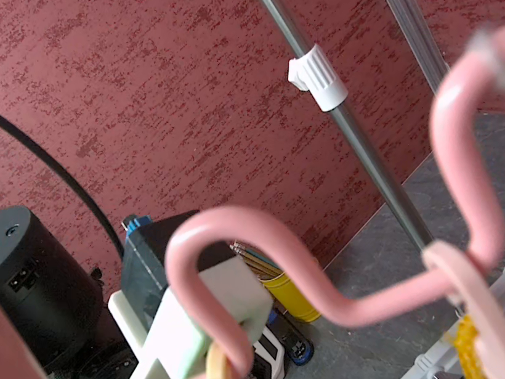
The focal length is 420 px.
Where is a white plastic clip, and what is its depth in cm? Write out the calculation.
Position in the image: (313, 75)
Edge pixels: (300, 57), (333, 109)
Span in pixels = √((333 − 300)² + (109 − 57)²) = 62 px
Real span ≈ 5.2 cm
Distance = focal length × real span ÷ span in pixels = 420 × 5.2 ÷ 62 = 35.2 cm
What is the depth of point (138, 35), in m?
0.675
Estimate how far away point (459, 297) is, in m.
0.089
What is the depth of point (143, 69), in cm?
68.8
